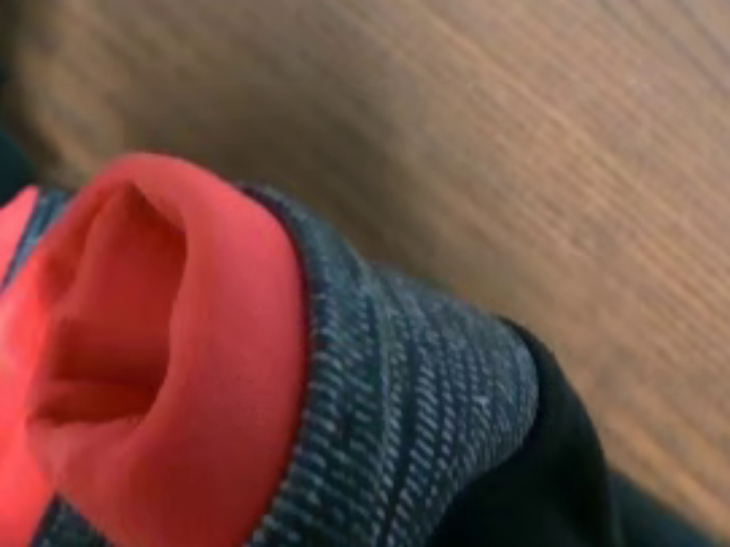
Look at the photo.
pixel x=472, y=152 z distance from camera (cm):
26.1
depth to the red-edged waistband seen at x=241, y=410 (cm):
6.9
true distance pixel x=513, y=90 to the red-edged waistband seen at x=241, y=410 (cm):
22.4
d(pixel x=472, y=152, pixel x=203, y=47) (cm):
8.5
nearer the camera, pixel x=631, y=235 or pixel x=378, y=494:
pixel x=378, y=494
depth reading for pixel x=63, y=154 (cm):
20.5
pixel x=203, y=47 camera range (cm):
23.0
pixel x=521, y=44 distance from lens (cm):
28.2
